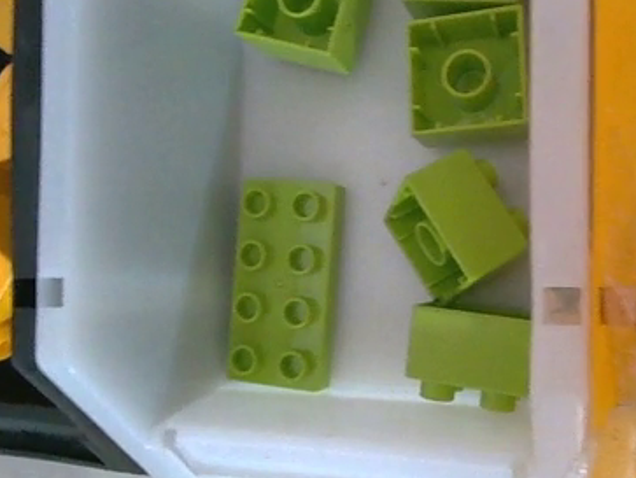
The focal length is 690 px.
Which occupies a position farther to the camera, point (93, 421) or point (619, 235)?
point (93, 421)

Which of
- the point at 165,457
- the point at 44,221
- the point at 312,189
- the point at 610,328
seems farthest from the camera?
the point at 312,189

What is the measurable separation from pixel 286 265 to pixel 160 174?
0.046 m

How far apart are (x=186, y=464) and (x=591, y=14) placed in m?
0.150

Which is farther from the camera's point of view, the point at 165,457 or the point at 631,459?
the point at 165,457

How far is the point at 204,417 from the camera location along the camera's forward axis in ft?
0.622

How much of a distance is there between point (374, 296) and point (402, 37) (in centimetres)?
8.0

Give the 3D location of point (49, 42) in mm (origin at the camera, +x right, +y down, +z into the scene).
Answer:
(-61, -45, 165)

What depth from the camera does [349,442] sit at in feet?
0.553

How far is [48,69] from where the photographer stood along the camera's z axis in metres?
0.165

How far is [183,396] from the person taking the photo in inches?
7.77

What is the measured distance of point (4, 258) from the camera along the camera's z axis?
186mm

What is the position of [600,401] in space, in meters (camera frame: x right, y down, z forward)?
(0.050, 0.029, 0.118)

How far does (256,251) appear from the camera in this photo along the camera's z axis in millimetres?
216

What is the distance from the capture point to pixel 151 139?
18.6 centimetres

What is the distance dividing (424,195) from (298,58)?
6.5cm

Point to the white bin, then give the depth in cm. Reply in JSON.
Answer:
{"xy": [349, 466], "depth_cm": 17.2}

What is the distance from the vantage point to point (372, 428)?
0.175 m
